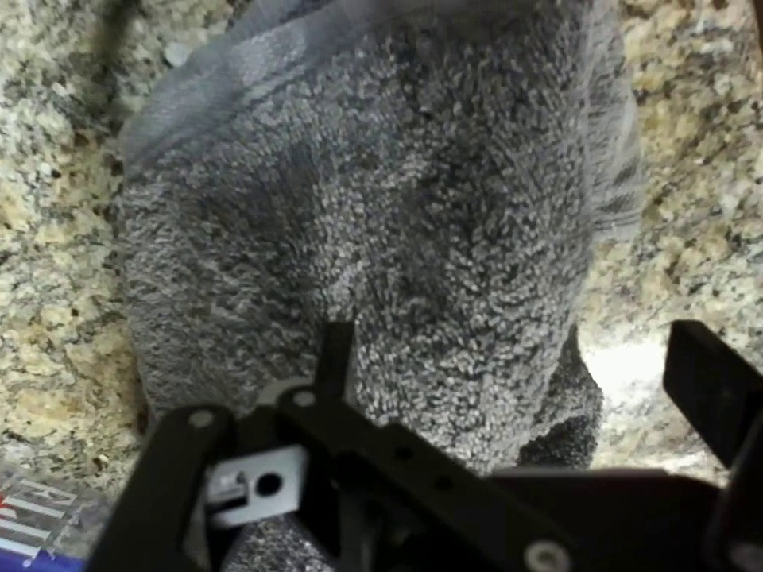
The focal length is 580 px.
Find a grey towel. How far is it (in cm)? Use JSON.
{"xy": [383, 157], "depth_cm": 16.8}
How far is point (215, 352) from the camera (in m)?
0.198
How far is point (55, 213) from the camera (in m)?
0.251
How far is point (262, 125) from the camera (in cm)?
17.6
